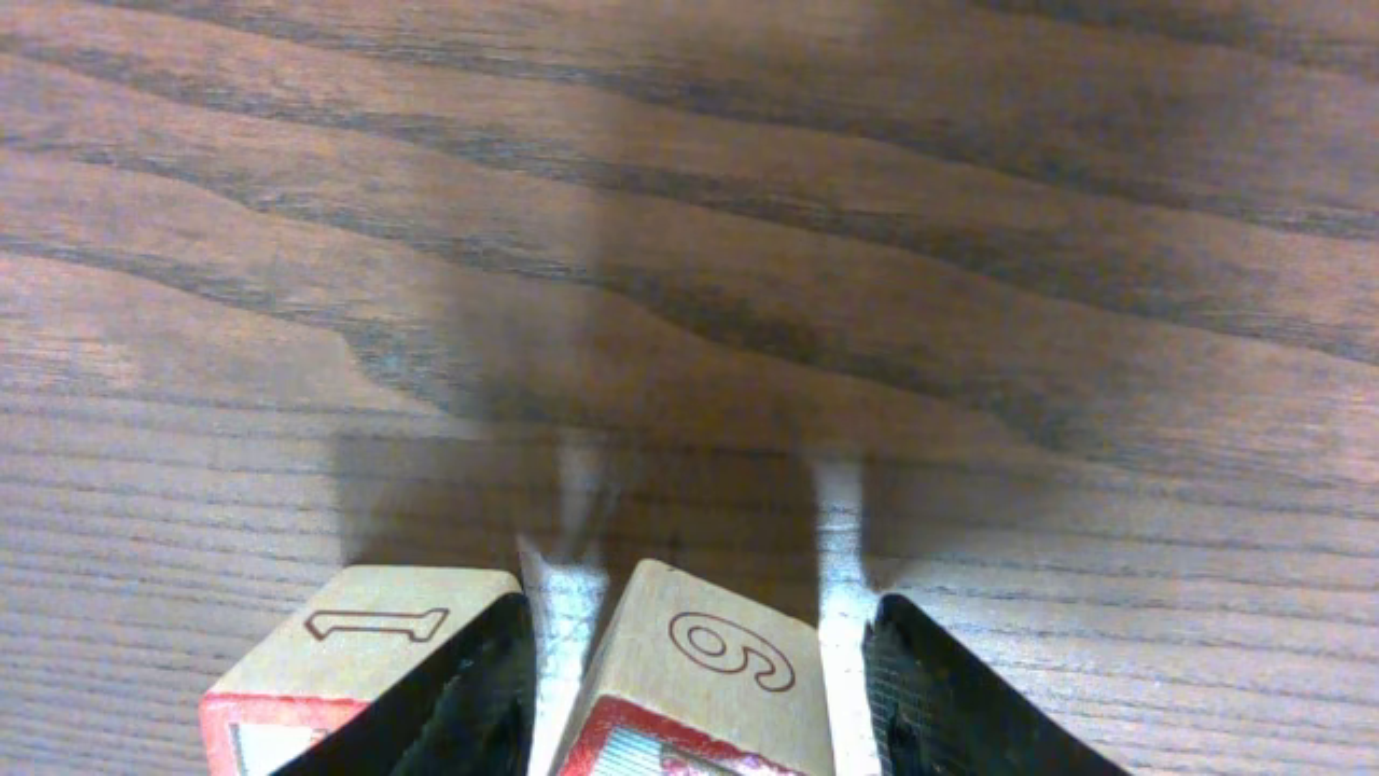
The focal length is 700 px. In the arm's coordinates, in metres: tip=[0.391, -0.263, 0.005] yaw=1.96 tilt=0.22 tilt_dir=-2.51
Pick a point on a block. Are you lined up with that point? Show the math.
Block: at (701, 701)
Spot straight below the gripper: (687, 636)
Gap right in the image ~ 0.003 m
Gap up in the image ~ 0.001 m
Image right, in the arm's axes = (cos(yaw), sin(yaw)) = (cos(1.96), sin(1.96)) = (-0.379, 0.925)
Image up, in the arm's axes = (-sin(yaw), cos(yaw)) = (-0.925, -0.379)
Move = gap right * image right + gap up * image up = 0.003 * (-0.379, 0.925) + 0.001 * (-0.925, -0.379) = (-0.002, 0.002) m
New position = tip + move = (0.391, -0.263) + (-0.002, 0.002) = (0.389, -0.261) m
Length of the move = sqrt((-0.002)**2 + 0.002**2) = 0.003 m
Lined up (within 0.02 m)? 0.003 < 0.02, so yes
